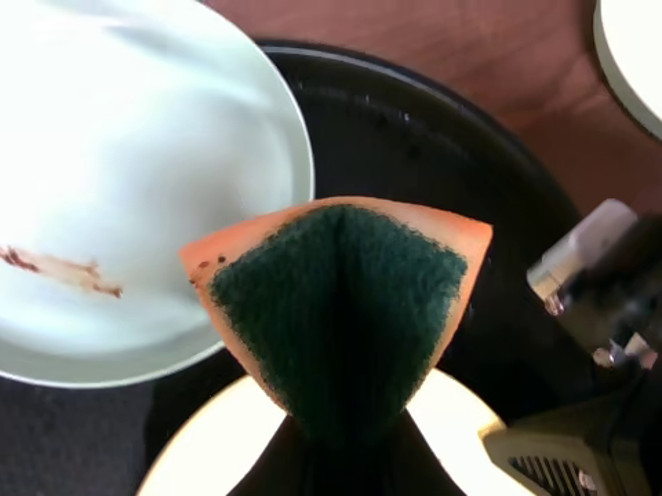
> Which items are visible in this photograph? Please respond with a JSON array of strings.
["sponge", "pale dish with a brown smear", "cream-coloured round dish", "large black round object", "white round-edged object", "reddish-brown surface", "metallic and black object"]
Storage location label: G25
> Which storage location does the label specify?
G25
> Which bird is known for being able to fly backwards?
The hummingbird.
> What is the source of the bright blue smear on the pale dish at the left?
The smear is brown, not blue; its source is unclear.
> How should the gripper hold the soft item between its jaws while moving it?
Squeeze it gently but firmly, keeping it clear of the dishes.
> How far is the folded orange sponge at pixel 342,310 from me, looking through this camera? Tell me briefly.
7.2 cm or so.
